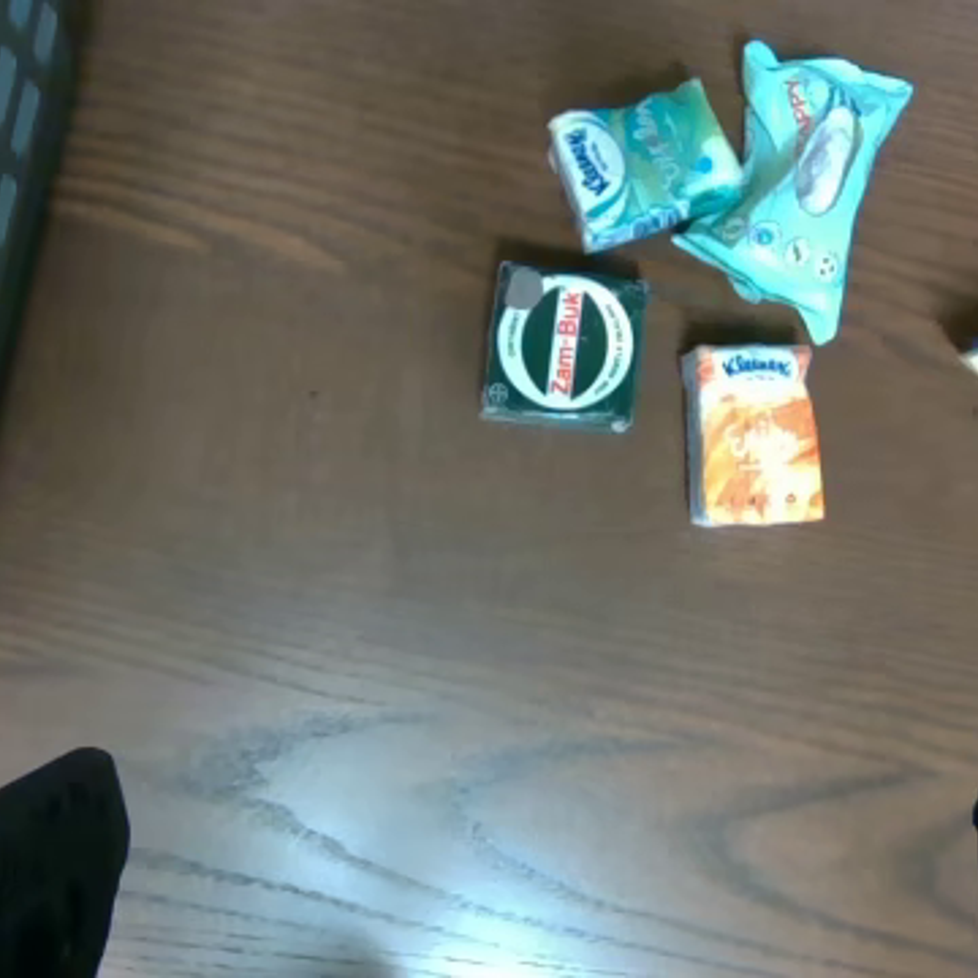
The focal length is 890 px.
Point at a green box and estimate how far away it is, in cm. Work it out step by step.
Location: (566, 321)
Edge pixels: (555, 422), (573, 273)
Span in the image = sqrt((573 - 555)**2 + (422 - 273)**2) = 150 px
True span ~ 6.2 cm
Distance = focal length * true span / span in the image = 890 * 6.2 / 150 = 36.8 cm
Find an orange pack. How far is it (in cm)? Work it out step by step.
Location: (751, 417)
Edge pixels: (747, 345), (758, 522)
Span in the image = sqrt((758 - 747)**2 + (522 - 345)**2) = 177 px
True span ~ 7.2 cm
Distance = focal length * true span / span in the image = 890 * 7.2 / 177 = 36.2 cm
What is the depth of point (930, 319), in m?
0.402
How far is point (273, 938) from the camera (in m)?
0.359
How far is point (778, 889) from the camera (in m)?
0.378
